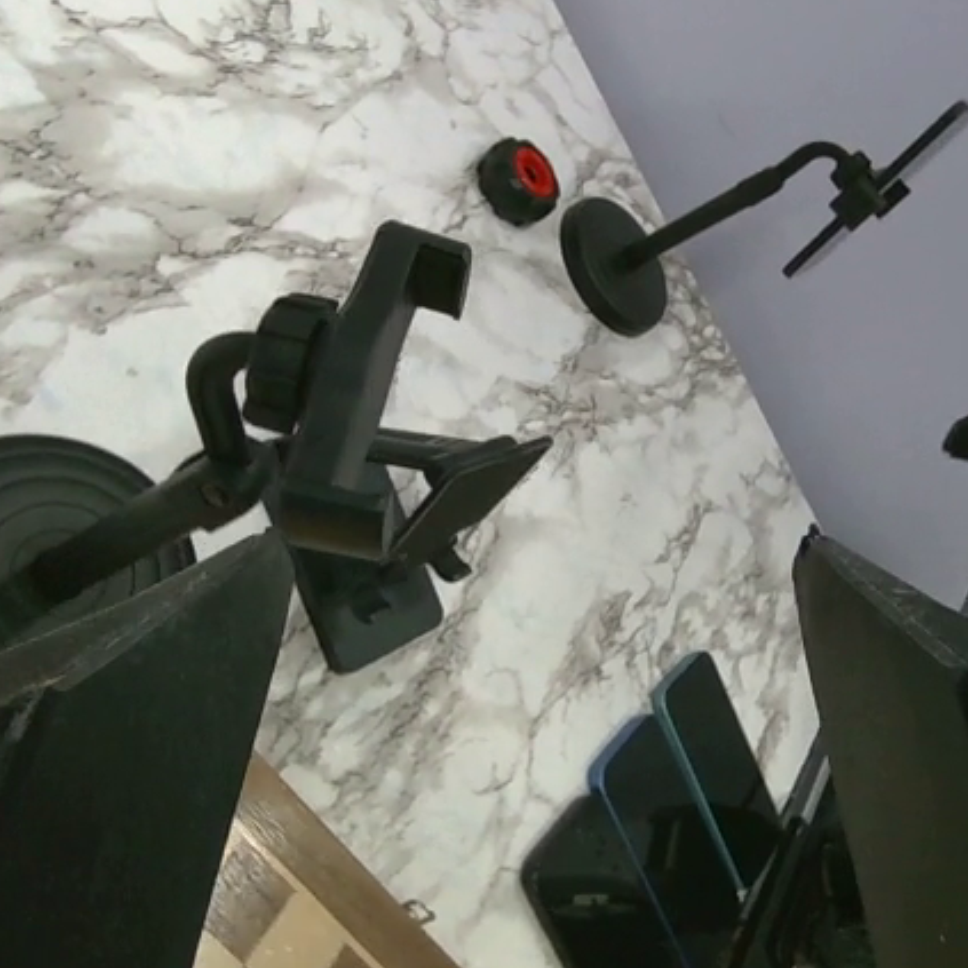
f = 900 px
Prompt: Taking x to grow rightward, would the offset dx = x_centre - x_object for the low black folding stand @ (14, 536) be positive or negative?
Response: positive

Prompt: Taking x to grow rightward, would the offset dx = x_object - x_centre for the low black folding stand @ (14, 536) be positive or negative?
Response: negative

